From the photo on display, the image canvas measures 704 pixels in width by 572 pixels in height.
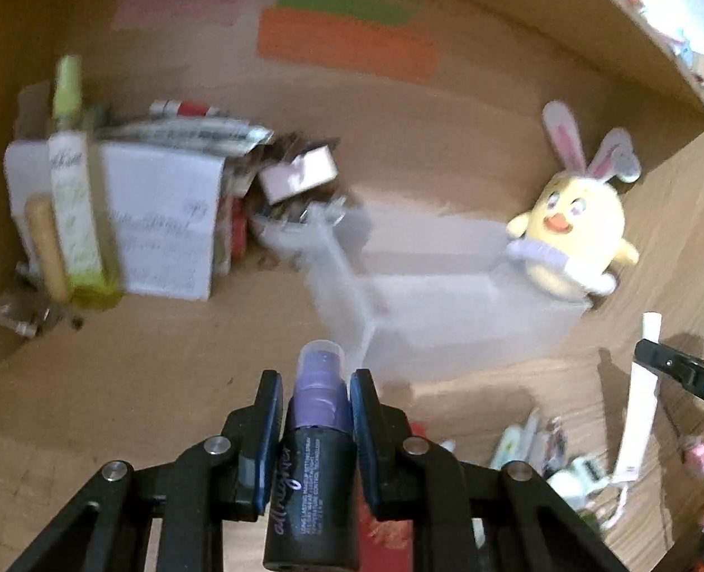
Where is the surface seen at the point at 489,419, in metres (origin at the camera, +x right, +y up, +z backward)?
(0.111, -0.104, -0.244)

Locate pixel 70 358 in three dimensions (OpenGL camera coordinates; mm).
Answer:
(-214, -55, -193)

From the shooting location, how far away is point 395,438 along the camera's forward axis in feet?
0.26

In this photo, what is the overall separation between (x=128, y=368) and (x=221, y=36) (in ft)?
1.11

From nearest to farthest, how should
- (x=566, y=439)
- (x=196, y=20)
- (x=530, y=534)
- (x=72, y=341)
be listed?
(x=530, y=534) < (x=72, y=341) < (x=566, y=439) < (x=196, y=20)

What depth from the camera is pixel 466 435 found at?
228 millimetres

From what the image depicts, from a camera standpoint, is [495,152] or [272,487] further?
[495,152]

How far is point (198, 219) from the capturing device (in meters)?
0.24

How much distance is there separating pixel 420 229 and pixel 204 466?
0.33 meters

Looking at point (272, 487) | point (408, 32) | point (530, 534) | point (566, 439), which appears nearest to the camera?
point (530, 534)

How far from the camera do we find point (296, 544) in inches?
2.32

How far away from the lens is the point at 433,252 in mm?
383

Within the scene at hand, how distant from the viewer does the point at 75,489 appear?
0.12 meters

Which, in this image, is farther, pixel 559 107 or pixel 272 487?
pixel 559 107

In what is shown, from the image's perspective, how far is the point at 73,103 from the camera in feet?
0.49

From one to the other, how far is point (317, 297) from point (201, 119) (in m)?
0.21

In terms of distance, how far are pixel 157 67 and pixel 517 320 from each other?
427 millimetres

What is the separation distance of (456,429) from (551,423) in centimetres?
10.1

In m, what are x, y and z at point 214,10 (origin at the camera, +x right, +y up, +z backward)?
(-0.135, 0.295, -0.255)

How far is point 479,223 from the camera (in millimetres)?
385

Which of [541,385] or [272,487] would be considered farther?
[541,385]

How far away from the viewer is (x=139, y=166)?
20.8cm

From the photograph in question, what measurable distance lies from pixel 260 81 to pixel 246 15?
0.08m
